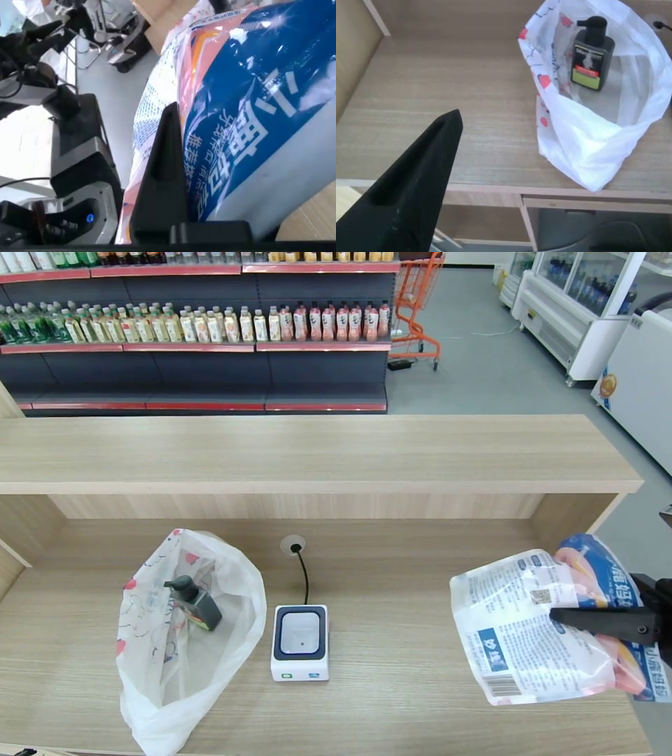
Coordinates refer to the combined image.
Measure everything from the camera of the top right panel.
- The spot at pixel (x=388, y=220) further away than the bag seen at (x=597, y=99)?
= No.
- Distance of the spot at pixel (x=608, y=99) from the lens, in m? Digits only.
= 0.497
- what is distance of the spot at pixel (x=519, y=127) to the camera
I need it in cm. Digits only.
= 48.8
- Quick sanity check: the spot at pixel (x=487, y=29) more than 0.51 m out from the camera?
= Yes.
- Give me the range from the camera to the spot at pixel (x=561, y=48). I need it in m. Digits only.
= 0.540
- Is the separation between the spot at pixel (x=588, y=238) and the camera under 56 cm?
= No.
